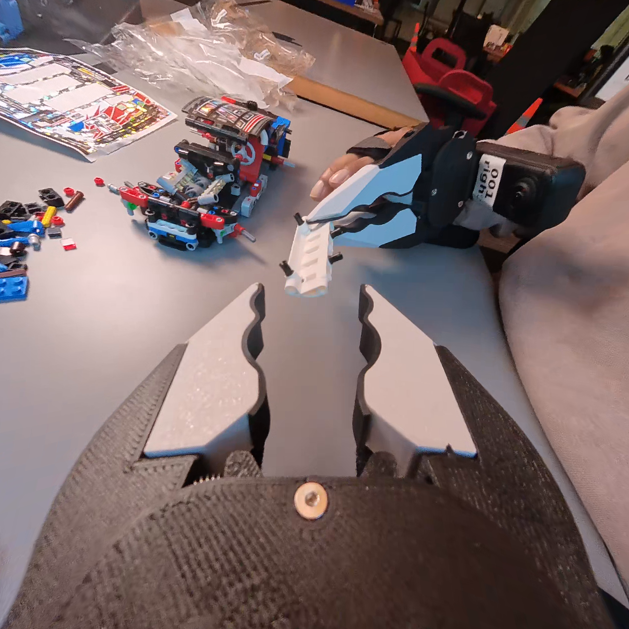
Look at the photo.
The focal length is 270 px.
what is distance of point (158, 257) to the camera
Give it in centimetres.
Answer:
about 22.9 cm
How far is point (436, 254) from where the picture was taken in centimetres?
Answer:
about 34.4 cm
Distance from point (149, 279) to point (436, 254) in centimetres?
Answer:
about 31.4 cm
